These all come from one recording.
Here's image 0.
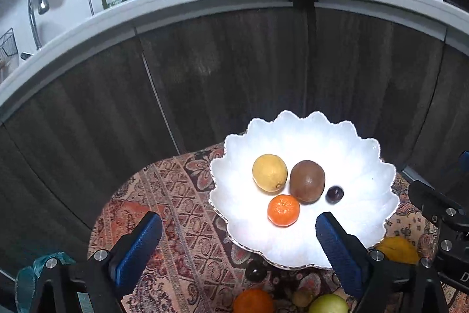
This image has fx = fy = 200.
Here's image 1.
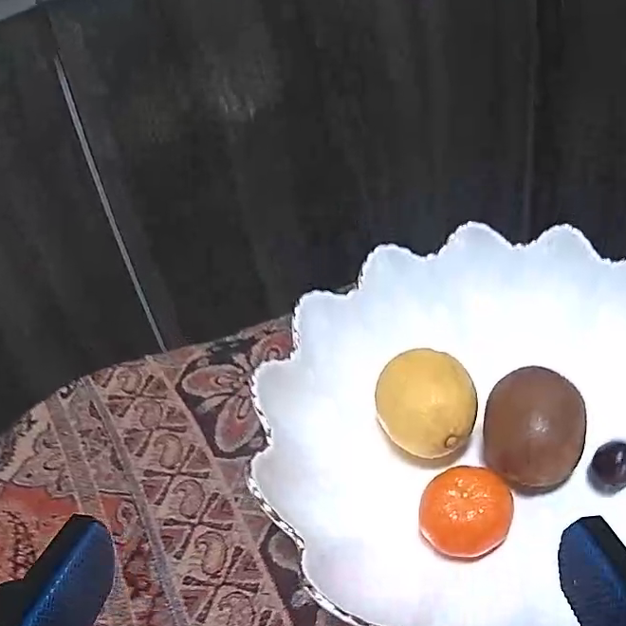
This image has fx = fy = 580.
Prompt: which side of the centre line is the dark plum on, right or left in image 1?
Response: right

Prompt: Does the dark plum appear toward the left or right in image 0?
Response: right

